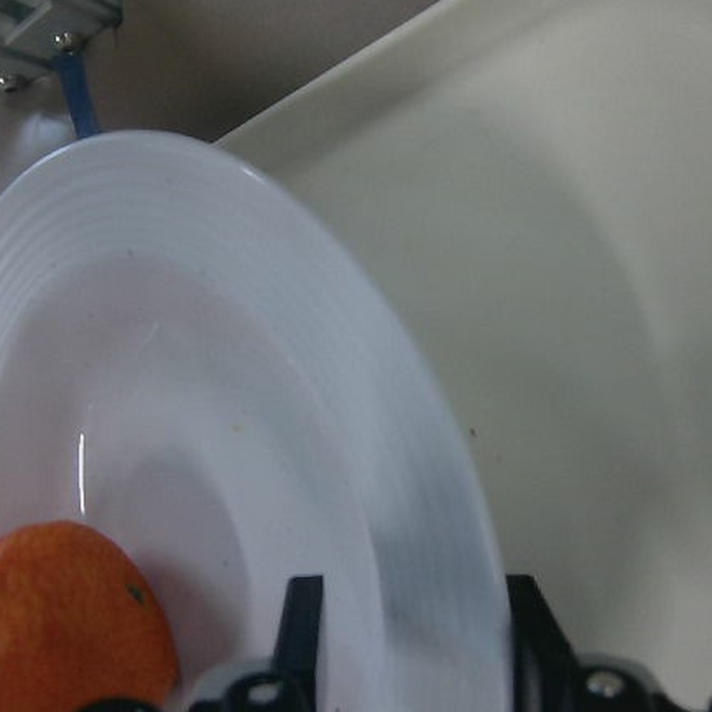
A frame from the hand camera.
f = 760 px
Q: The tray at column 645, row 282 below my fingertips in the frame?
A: no
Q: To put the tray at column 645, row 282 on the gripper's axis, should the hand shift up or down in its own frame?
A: up
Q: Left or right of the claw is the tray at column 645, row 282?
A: right
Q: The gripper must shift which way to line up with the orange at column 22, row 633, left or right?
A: left
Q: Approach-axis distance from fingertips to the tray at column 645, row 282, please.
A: 1.6 cm
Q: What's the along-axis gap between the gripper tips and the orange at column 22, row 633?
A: 2.3 cm
